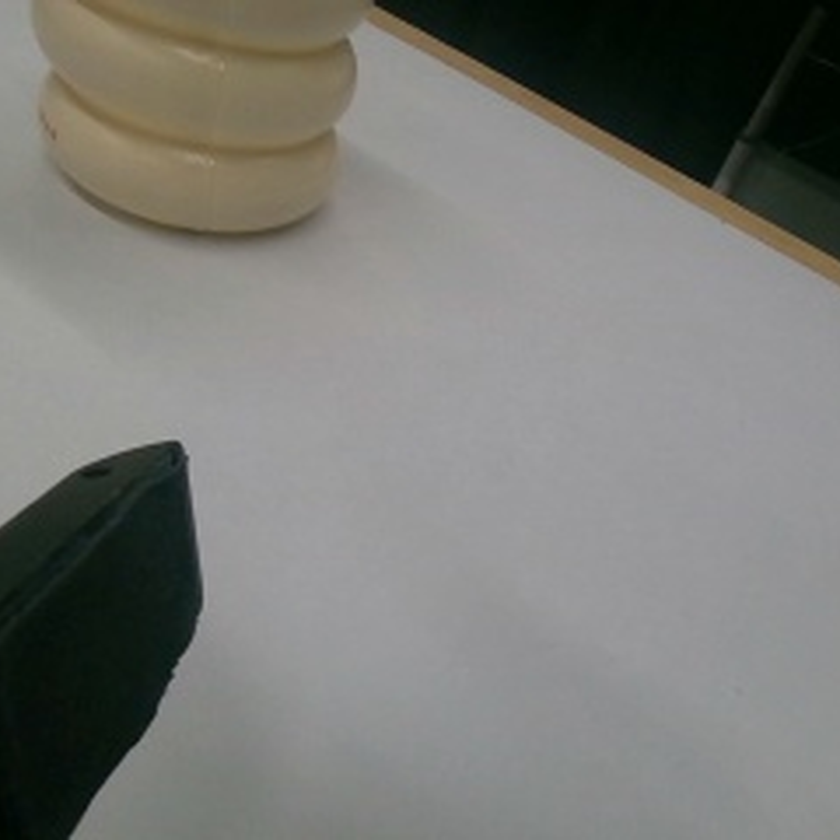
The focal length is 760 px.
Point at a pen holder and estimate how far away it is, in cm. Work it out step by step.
Position in the image: (197, 96)
Endpoints: (40, 115), (341, 115)
Apparent span = 341 - 40 = 301 px
Actual span ≈ 9.8 cm
Depth = focal length · actual span / apparent span = 760 · 9.8 / 301 = 24.7 cm
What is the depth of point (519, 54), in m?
1.854
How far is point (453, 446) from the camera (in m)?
0.231
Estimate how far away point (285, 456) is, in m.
0.207
